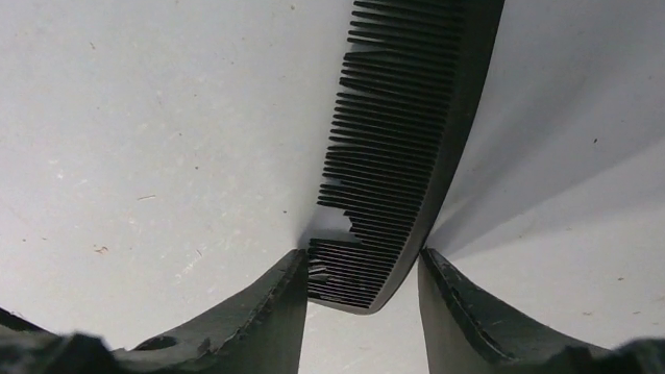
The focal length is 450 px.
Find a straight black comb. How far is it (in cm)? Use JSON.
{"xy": [429, 2], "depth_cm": 10.0}
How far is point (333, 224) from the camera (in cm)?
14.1
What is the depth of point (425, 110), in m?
0.116
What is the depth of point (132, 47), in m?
0.107
